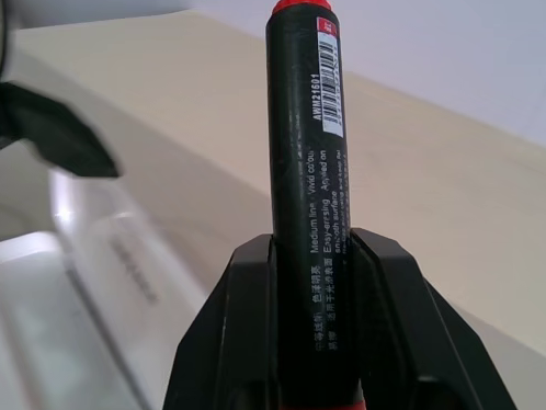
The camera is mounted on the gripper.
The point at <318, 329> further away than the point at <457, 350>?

yes

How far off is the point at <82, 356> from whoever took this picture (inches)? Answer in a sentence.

That's 9.5 inches.

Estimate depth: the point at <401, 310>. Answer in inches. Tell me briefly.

Maybe 2.5 inches.

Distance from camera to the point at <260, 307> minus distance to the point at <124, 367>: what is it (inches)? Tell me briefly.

Something like -7.0 inches.

